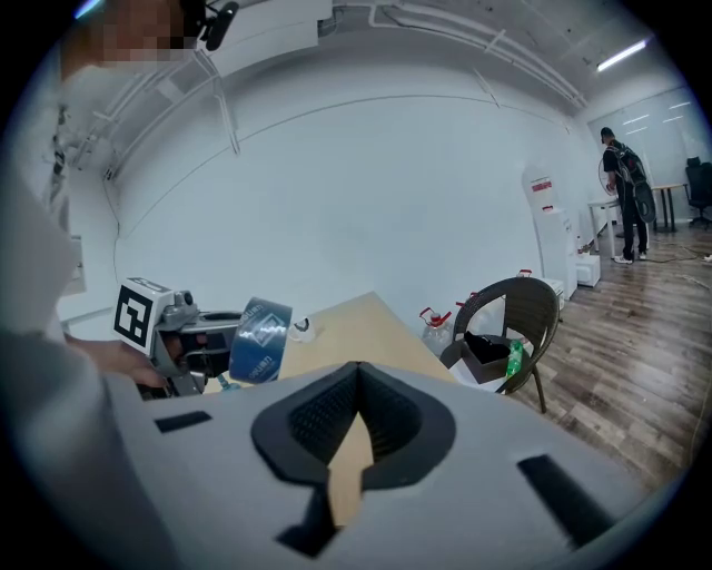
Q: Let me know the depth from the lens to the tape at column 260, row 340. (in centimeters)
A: around 13.1 cm
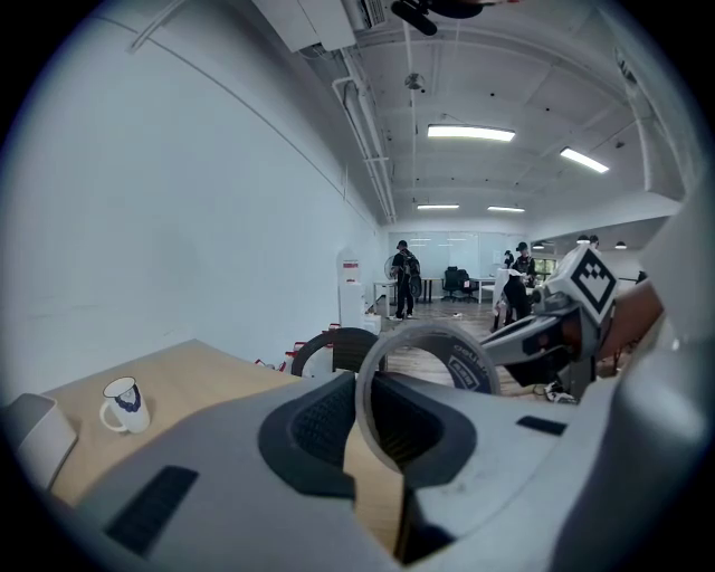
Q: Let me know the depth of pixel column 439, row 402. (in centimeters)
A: around 6.0 cm
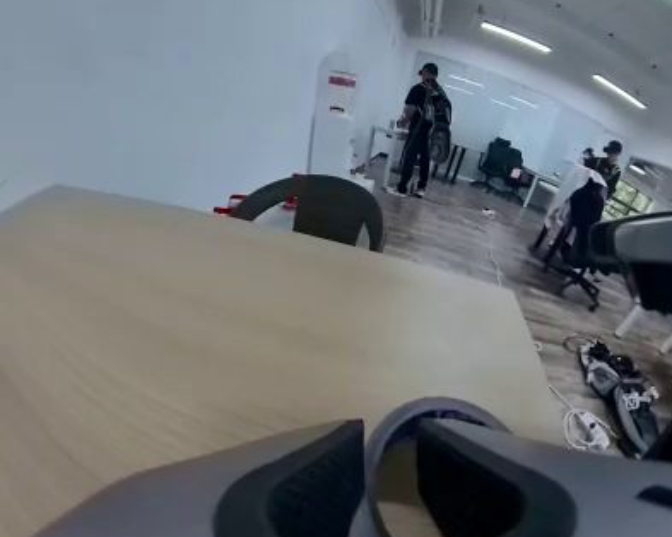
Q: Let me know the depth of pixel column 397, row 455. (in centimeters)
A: around 13.8 cm
